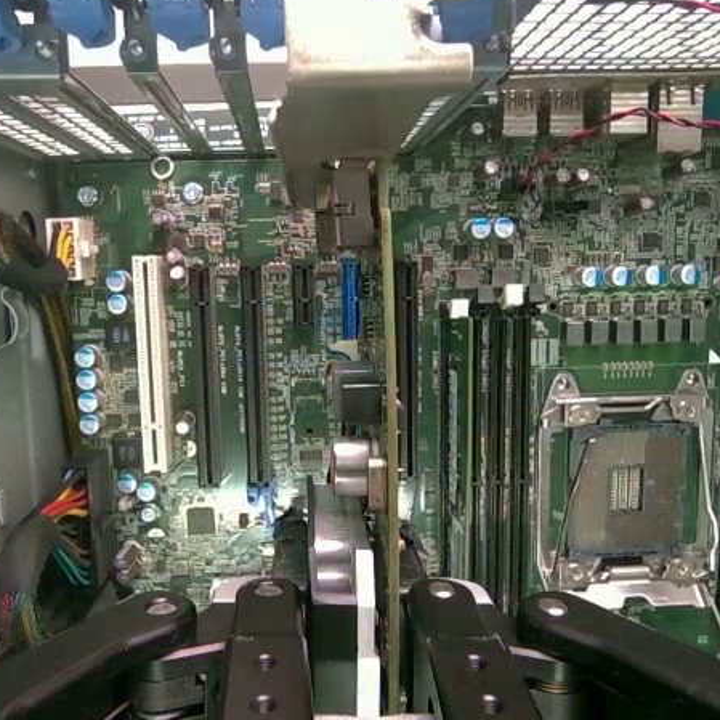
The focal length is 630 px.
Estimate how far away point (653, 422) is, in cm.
26.5
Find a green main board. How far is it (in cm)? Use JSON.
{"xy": [600, 270], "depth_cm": 25.6}
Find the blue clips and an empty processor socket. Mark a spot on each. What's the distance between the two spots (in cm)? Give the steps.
Blue clips: pixel (183, 7), depth ≈ 12.9 cm
Empty processor socket: pixel (622, 494), depth ≈ 26.9 cm
Difference in the image plane ≈ 20.9 cm
Depth difference = 26.9 - 12.9 = 14.0 cm
Distance = sqrt(difference in the image plane^2 + depth difference^2) = sqrt(20.9^2 + 14.0^2) = 25.2 cm
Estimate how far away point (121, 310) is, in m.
0.248
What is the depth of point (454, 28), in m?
0.136
